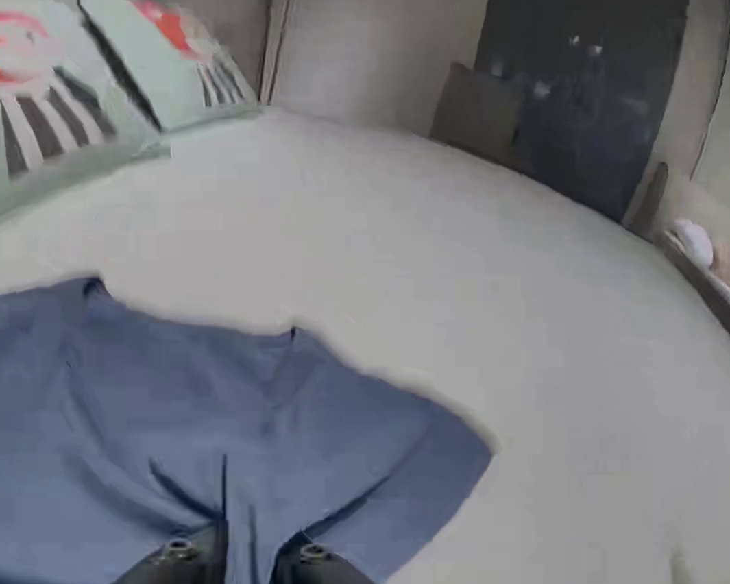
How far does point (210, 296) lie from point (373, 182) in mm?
425

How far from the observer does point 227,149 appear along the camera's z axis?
64.8 centimetres

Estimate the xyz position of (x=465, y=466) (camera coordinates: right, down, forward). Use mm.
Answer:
(62, 96, 207)

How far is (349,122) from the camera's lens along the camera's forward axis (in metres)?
1.186

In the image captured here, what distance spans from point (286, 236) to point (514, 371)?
254 millimetres

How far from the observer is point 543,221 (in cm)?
79.6

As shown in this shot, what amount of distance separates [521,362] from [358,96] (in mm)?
2585

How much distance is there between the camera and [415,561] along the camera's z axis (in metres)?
0.154

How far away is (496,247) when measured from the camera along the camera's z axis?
1.798 feet

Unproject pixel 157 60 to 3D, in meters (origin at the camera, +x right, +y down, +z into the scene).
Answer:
(-0.388, -0.515, 0.663)

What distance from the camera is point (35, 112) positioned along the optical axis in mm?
327

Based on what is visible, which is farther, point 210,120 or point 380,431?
point 210,120

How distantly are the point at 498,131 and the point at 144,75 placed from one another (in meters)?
1.583

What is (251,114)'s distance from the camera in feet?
3.162

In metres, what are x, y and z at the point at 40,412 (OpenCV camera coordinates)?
(-0.163, 0.057, 0.142)

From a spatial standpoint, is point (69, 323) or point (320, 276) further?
point (320, 276)

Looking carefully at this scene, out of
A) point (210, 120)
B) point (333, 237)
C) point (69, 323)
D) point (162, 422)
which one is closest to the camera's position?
point (162, 422)

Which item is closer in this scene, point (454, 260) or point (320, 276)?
point (320, 276)

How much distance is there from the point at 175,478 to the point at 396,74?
2.771m

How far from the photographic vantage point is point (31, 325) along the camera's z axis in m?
0.186

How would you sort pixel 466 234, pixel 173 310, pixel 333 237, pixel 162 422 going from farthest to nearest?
pixel 466 234 > pixel 333 237 > pixel 173 310 > pixel 162 422

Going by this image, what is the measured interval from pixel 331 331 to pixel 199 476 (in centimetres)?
15.9

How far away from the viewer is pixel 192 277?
0.301m
